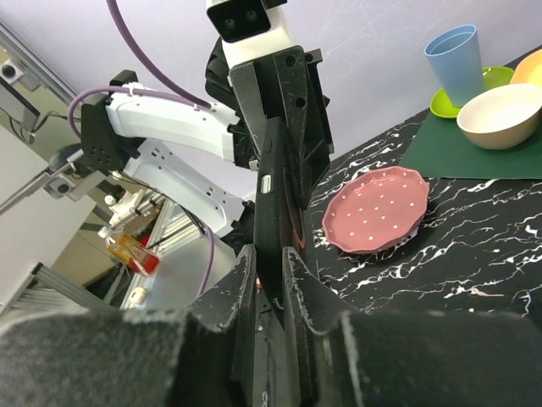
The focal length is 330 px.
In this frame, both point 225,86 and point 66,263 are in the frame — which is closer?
point 225,86

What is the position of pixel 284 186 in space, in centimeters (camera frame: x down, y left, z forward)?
(-1.2, -0.6, 19.7)

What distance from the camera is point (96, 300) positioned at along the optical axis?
2318 mm

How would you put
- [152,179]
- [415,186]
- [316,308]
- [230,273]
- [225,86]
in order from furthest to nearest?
[415,186] → [152,179] → [225,86] → [230,273] → [316,308]

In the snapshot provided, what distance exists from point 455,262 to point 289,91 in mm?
350

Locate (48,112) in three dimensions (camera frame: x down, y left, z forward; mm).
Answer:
(-218, 519, 753)

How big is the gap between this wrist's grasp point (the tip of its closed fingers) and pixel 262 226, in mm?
14

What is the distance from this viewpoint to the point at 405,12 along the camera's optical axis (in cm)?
65.9

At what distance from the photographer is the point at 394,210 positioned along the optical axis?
0.57 m

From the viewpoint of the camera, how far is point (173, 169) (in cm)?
51.5

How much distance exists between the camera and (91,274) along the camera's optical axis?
9.148ft

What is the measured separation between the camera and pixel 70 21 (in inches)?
26.24

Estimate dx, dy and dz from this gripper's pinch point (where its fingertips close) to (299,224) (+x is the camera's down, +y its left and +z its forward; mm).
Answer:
(-8, -18, 69)

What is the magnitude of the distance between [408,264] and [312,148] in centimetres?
31.2

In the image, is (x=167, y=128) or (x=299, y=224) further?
(x=167, y=128)

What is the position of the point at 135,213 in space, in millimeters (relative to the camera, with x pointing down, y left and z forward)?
(27, 610, 1448)

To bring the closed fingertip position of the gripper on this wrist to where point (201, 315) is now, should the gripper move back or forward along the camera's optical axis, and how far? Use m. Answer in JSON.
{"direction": "back", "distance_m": 0.076}

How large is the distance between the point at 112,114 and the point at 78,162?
18.99 inches

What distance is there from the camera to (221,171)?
0.90 meters

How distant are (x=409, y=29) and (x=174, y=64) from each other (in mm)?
499

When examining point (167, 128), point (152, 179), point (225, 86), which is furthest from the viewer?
point (152, 179)

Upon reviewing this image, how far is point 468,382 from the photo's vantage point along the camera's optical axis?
0.03 m

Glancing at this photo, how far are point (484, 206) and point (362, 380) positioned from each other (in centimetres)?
54.1

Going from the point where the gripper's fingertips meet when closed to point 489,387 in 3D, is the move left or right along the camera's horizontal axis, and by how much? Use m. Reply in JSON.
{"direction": "right", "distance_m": 0.021}

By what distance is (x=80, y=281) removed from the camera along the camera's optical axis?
2.67 meters

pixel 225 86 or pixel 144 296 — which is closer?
pixel 225 86

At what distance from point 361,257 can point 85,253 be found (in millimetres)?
2836
